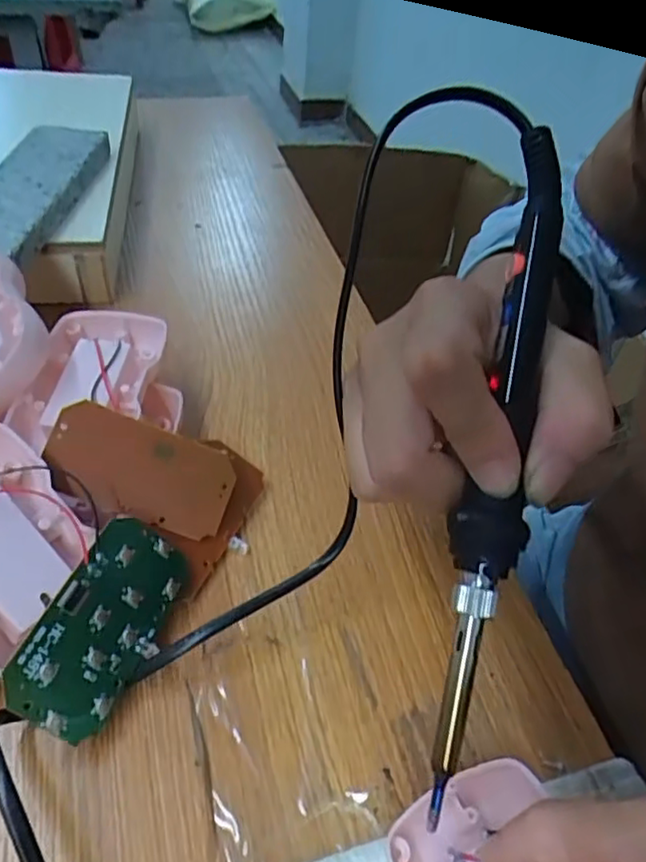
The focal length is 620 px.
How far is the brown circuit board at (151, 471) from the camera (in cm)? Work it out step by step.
Endpoints: (46, 442), (227, 508)
Real span ≈ 7.9 cm
Span in pixels = sqrt((227 - 46)^2 + (508 - 442)^2) = 193 px
Distance = focal length * real span / span in pixels = 620 * 7.9 / 193 = 25.4 cm
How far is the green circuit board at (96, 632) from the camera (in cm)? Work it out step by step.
Endpoints: (164, 540), (33, 725)
Real span ≈ 8.1 cm
Span in pixels = sqrt((164 - 33)^2 + (725 - 540)^2) = 227 px
Distance = focal length * real span / span in pixels = 620 * 8.1 / 227 = 22.1 cm
